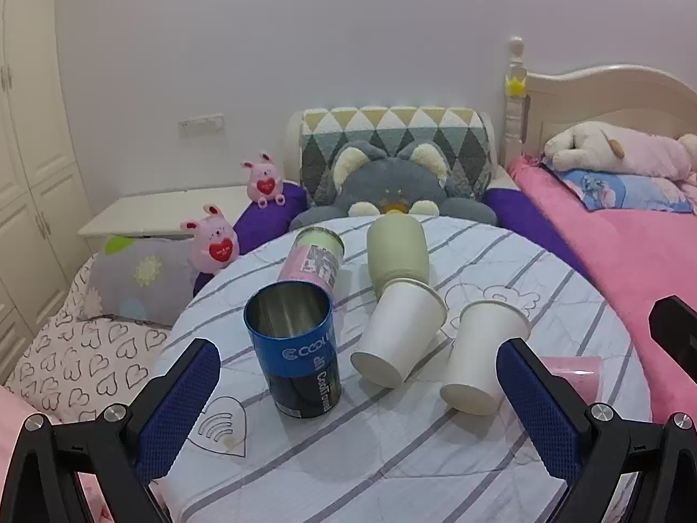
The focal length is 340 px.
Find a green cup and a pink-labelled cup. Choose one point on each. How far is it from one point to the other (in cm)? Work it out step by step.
Green cup: pixel (398, 254), depth ~ 37.7 cm
Pink-labelled cup: pixel (311, 261), depth ~ 36.4 cm
Gap across the image ~ 9.6 cm
Depth gap = 37.7 - 36.4 = 1.3 cm
Distance = sqrt(gap across the image**2 + depth gap**2) = sqrt(9.6**2 + 1.3**2) = 9.7 cm
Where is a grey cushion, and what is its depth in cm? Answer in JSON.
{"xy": [391, 186], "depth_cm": 98.8}
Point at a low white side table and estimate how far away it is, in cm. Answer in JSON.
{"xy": [162, 212], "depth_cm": 127.1}
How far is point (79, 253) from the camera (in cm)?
148.6
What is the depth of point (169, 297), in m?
0.92
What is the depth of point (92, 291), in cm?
96.4
